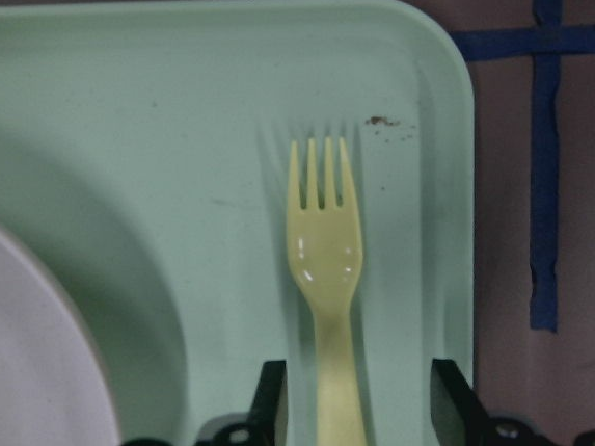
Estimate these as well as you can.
### Would lining up on the plate @ (146, 120) mean heading right?
(A) No
(B) Yes
(A)

### depth of the plate @ (146, 120)
(A) 243 millimeters
(B) 106 millimeters
(C) 160 millimeters
(C)

### How far above or below the gripper's pointing line does the plate @ (146, 120) sit in the in-hand camera?
(A) 90 millimeters up
(B) 90 millimeters down
(A)

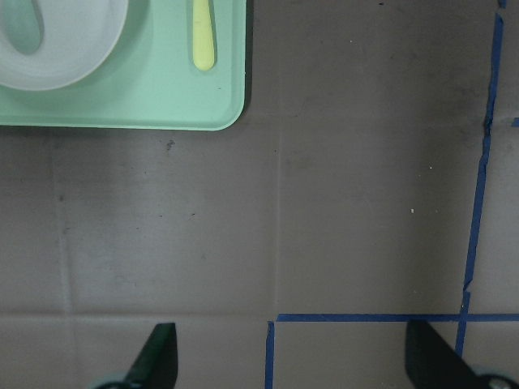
### Would lining up on the plate @ (82, 28) mean heading right?
(A) No
(B) Yes
(A)

### depth of the plate @ (82, 28)
(A) 387 millimeters
(B) 240 millimeters
(C) 624 millimeters
(D) 149 millimeters
(A)

### How far above or below the gripper's pointing line does the plate @ (82, 28) sit in the in-hand camera?
(A) 208 millimeters up
(B) 208 millimeters down
(A)

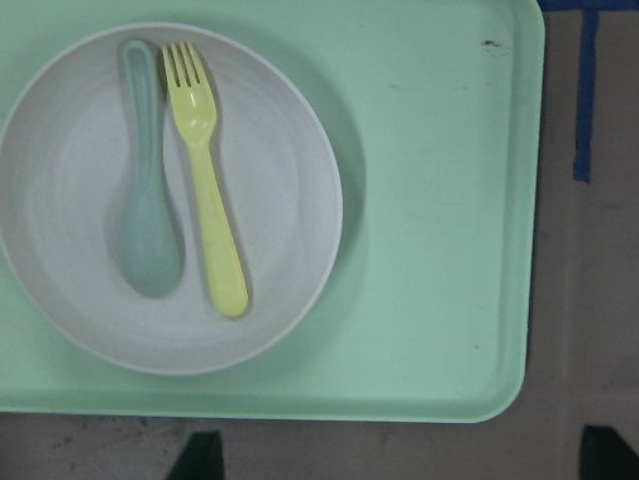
### Would lining up on the plate @ (63, 160) mean heading right?
(A) Yes
(B) No
(B)

### depth of the plate @ (63, 160)
(A) 840 millimeters
(B) 540 millimeters
(C) 347 millimeters
(C)

### How far above or below the gripper's pointing line does the grey-green spoon @ (151, 246) sit in the in-hand camera?
(A) 30 millimeters down
(B) 30 millimeters up
(B)

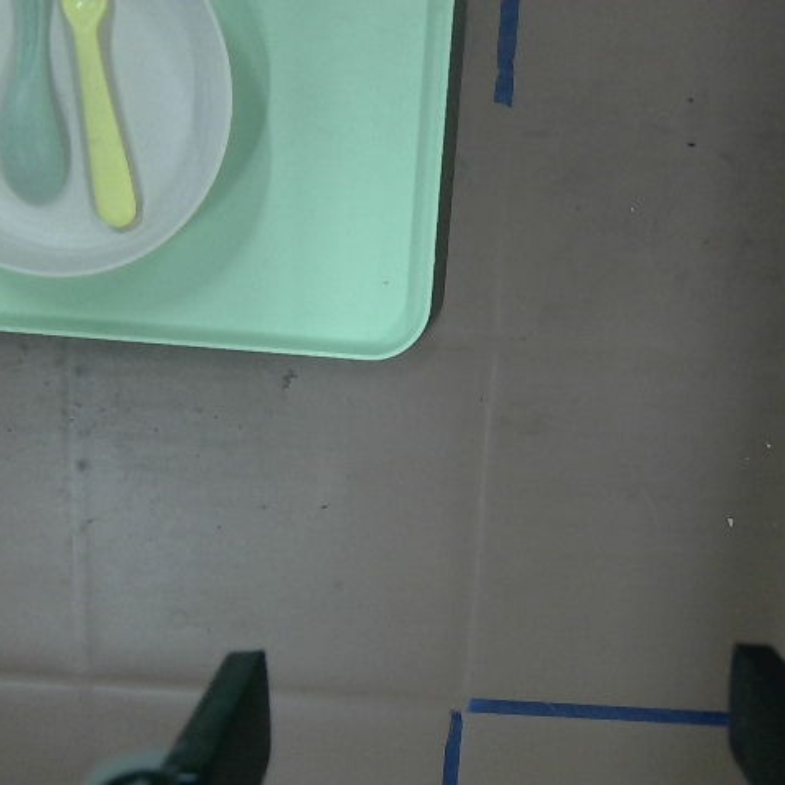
### Would lining up on the grey-green spoon @ (33, 134) mean heading right?
(A) Yes
(B) No
(B)

### depth of the grey-green spoon @ (33, 134)
(A) 230 millimeters
(B) 780 millimeters
(C) 125 millimeters
(D) 424 millimeters
(D)

### How far above or below the gripper's pointing line does the grey-green spoon @ (33, 134) sit in the in-hand camera?
(A) 178 millimeters up
(B) 178 millimeters down
(A)

